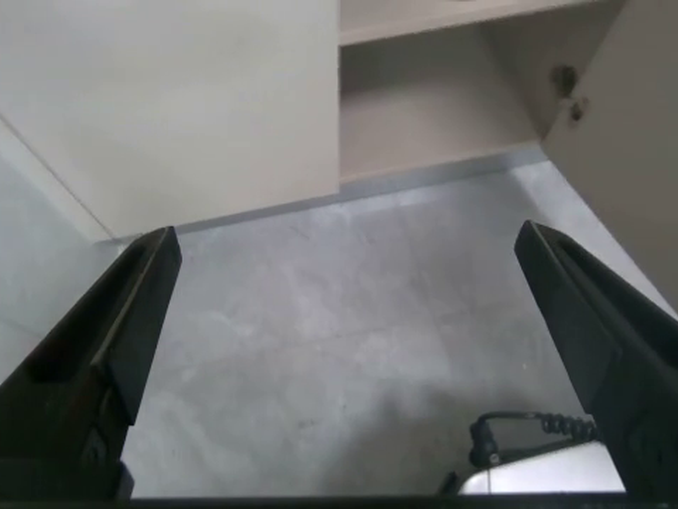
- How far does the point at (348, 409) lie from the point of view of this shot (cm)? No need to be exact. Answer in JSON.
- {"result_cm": 74}
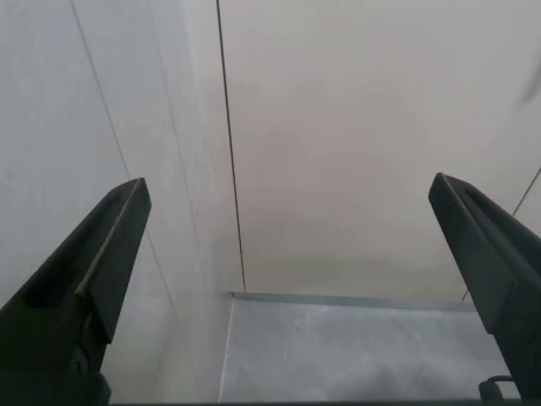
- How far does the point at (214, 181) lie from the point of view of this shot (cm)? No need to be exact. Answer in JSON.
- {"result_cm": 50}
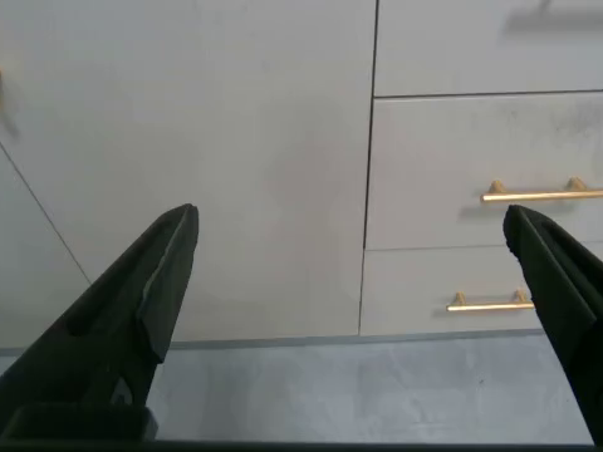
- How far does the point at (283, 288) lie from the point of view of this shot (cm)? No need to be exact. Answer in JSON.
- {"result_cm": 71}
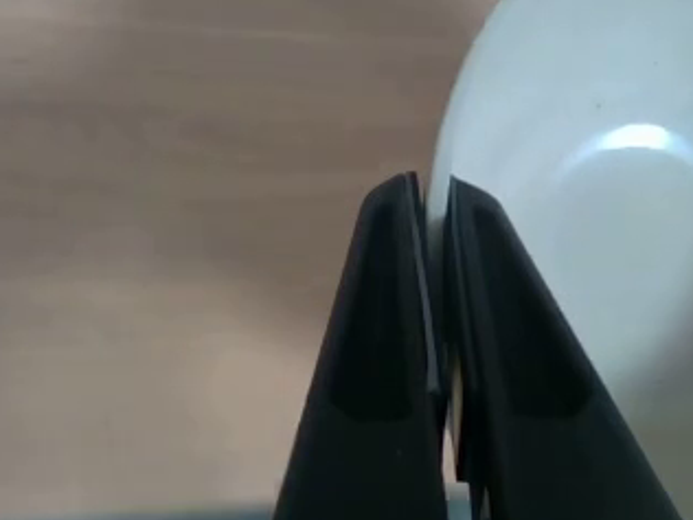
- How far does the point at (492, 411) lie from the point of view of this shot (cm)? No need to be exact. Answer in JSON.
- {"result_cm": 8}
